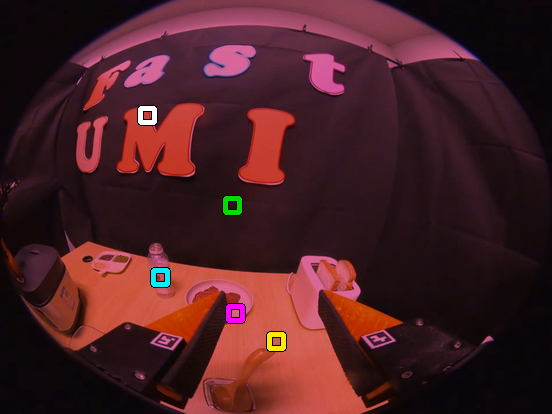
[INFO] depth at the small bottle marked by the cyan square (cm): 41.4
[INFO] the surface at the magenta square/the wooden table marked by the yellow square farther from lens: surface at the magenta square
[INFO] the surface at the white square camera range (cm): 51.2
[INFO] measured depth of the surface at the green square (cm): 66.1
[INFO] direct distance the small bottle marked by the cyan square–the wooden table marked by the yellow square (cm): 36.5
